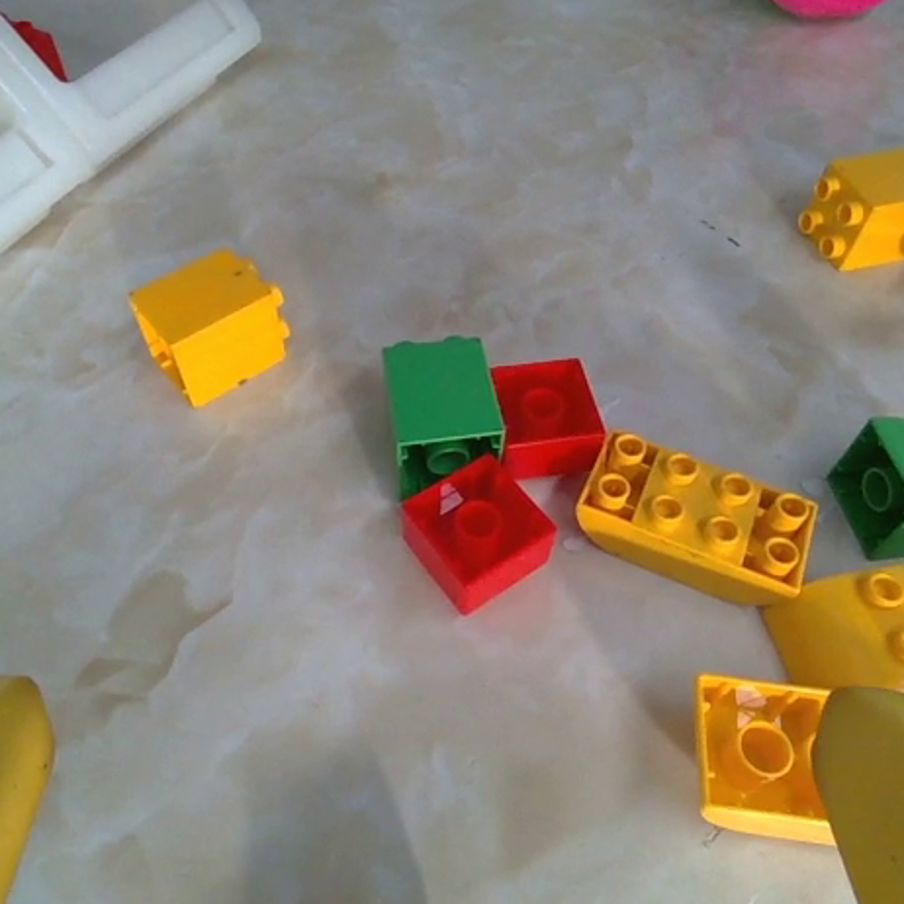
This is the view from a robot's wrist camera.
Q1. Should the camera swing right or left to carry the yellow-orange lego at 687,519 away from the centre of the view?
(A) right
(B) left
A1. (B)

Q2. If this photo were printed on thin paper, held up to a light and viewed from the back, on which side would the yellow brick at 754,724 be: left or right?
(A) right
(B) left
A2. (B)

